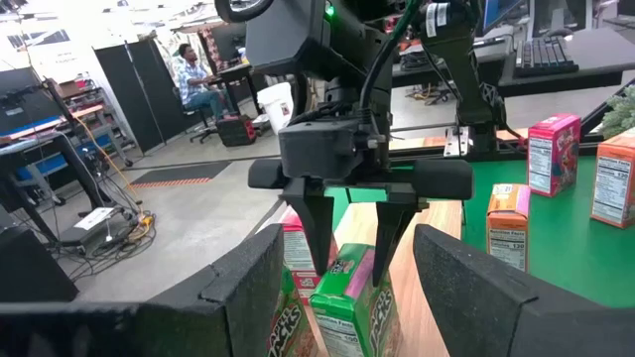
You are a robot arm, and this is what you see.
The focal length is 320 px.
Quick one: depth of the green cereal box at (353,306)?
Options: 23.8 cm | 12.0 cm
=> 23.8 cm
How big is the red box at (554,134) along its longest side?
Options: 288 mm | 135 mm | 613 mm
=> 135 mm
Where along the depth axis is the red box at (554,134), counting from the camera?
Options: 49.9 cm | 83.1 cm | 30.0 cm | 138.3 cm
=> 49.9 cm
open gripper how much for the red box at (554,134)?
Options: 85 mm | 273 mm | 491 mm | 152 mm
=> 85 mm
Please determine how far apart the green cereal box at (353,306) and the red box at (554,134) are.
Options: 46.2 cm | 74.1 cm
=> 46.2 cm
